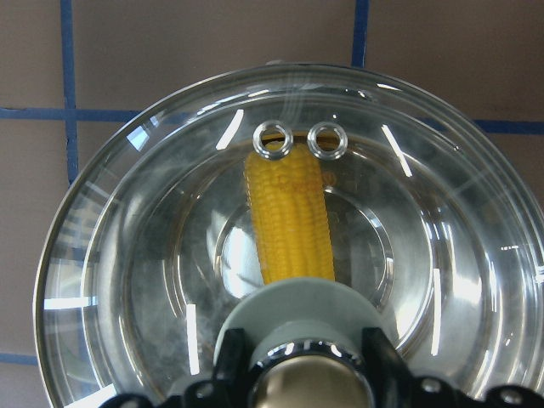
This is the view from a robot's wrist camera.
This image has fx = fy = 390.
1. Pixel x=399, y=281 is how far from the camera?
27.9 centimeters
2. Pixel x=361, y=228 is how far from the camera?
28.4 centimeters
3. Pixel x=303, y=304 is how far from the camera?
15.8 centimeters
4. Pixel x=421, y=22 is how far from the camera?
30.0 centimeters
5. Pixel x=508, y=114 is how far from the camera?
30.6 centimeters
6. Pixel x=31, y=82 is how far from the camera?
33.7 centimeters
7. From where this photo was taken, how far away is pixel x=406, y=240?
27.1 centimeters
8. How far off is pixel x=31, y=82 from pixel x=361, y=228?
30.3 centimeters
